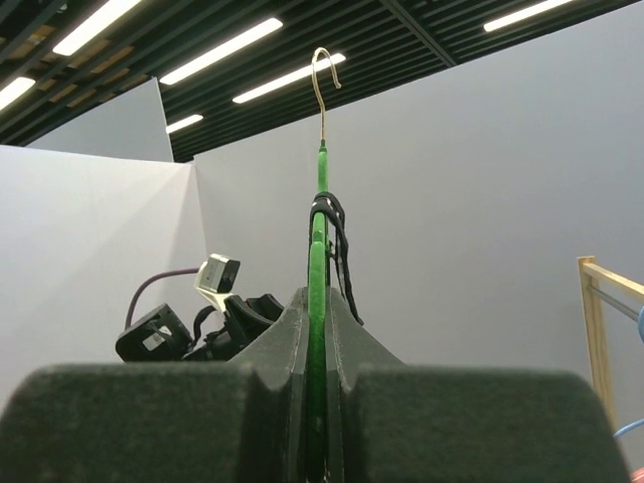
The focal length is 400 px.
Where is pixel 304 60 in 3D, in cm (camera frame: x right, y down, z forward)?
(-14.4, -147.6, 313.8)

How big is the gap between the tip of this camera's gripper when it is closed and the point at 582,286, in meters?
0.612

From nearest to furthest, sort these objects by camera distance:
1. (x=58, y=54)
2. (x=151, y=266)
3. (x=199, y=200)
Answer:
(x=151, y=266)
(x=199, y=200)
(x=58, y=54)

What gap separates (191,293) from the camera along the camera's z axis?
108.5 centimetres

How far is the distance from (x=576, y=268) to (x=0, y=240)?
106.6 centimetres

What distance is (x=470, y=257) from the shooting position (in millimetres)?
758

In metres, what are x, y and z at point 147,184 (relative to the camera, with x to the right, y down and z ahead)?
(-0.456, -0.160, 1.025)

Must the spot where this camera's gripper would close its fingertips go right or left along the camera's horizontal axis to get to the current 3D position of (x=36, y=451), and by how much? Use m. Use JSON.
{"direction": "left", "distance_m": 0.021}

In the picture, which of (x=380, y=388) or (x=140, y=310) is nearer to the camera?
(x=380, y=388)

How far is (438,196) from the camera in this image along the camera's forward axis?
78.3cm

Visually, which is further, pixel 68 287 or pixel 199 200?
pixel 199 200

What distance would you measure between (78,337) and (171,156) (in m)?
0.565

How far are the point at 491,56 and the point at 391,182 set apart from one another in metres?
0.291

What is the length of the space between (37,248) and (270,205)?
51.1 cm

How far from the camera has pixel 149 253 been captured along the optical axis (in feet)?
3.290

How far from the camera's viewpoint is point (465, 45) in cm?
307.2

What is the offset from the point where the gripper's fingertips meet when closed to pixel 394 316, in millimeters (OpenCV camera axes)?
(158, 133, 702)

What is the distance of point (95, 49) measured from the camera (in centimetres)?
269.6

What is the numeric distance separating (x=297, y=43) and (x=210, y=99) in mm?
1116

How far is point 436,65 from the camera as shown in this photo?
3.324 m

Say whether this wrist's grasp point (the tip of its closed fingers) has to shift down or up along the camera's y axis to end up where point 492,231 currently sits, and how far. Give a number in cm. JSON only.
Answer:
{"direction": "up", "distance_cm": 4.5}

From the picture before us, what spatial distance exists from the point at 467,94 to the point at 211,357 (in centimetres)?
64.3

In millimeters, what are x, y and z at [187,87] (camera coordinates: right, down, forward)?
(-1153, -1360, 3363)

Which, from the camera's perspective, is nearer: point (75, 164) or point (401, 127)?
point (401, 127)

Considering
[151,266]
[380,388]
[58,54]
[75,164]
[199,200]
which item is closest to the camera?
[380,388]

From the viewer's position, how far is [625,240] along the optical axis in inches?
24.55

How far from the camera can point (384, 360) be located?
0.263 feet
